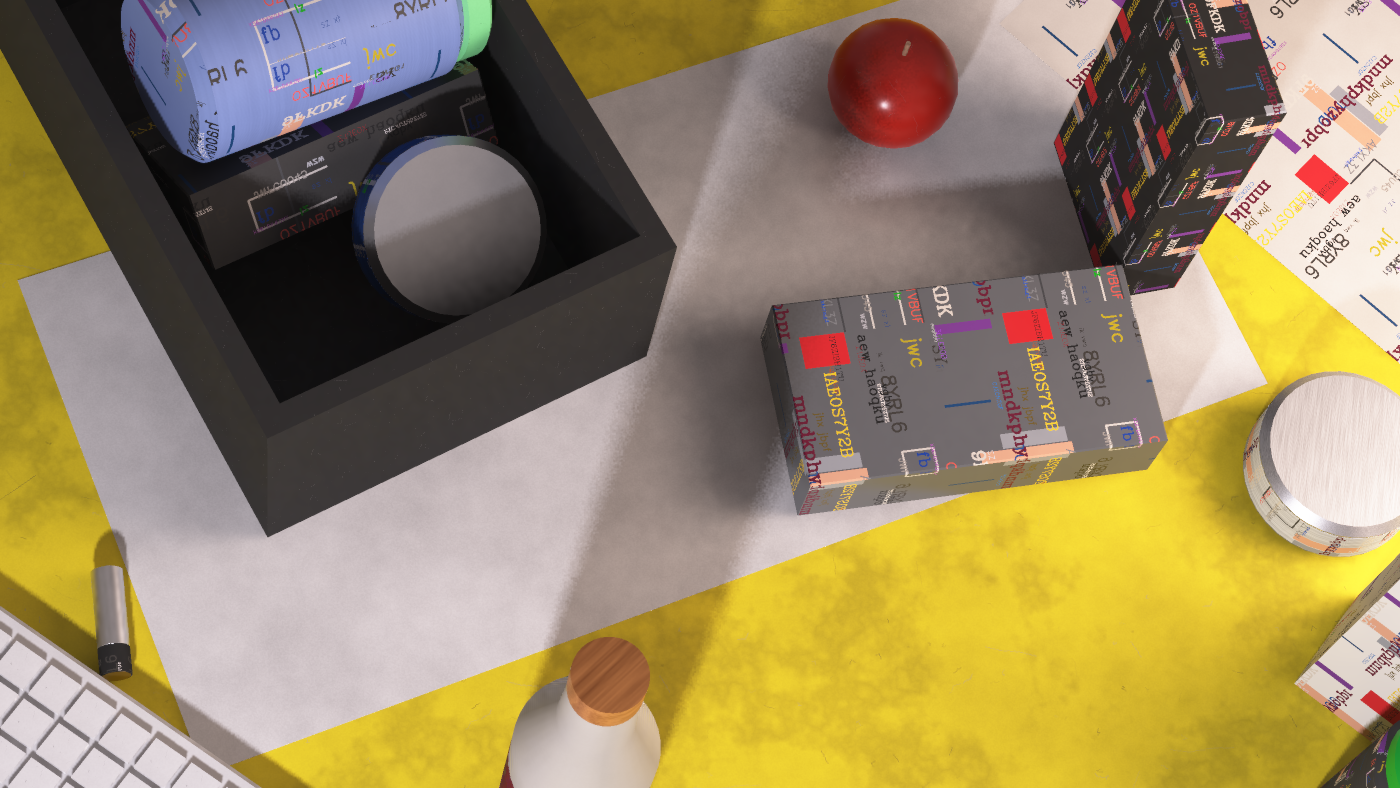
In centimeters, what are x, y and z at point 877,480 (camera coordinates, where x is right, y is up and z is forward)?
(8.2, -4.0, 139.4)

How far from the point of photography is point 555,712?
1.183 m

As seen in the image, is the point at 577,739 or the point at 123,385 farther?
the point at 123,385

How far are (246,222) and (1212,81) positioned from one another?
1.426ft

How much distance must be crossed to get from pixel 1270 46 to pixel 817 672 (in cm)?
42.1

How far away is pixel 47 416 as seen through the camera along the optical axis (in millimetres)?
1392

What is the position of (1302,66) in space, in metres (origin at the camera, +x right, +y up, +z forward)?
(0.309, 0.168, 1.553)

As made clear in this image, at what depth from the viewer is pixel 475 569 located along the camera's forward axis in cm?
138.9

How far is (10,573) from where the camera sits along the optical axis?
1360 mm

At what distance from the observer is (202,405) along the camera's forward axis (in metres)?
1.385

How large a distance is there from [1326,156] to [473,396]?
468 mm

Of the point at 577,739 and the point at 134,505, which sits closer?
the point at 577,739

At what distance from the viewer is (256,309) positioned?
1422 millimetres

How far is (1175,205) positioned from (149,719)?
0.518 m

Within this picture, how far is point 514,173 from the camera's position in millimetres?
1372

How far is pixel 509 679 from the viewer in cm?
137.1

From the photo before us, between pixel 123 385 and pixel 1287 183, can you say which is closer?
pixel 123 385

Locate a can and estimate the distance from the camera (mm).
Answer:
(1328, 464), 1428 mm
